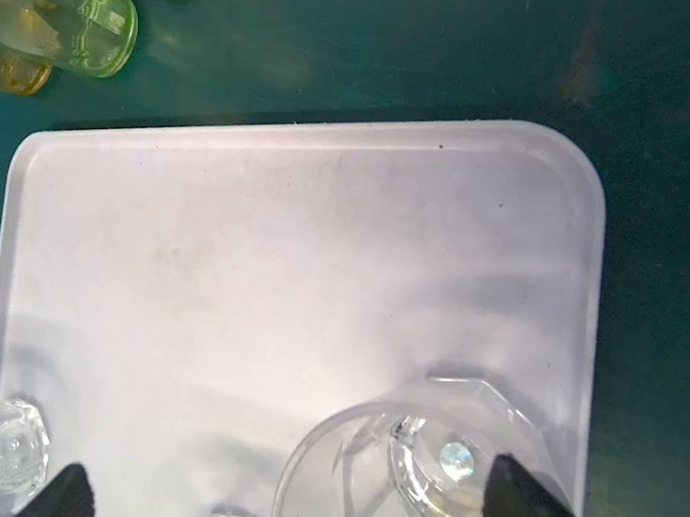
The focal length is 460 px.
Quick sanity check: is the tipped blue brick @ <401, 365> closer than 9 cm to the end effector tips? I can't answer that: there isn't a tipped blue brick in the photo.
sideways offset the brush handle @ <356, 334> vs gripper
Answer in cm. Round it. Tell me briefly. I can't tell, because I don't see any brush handle.
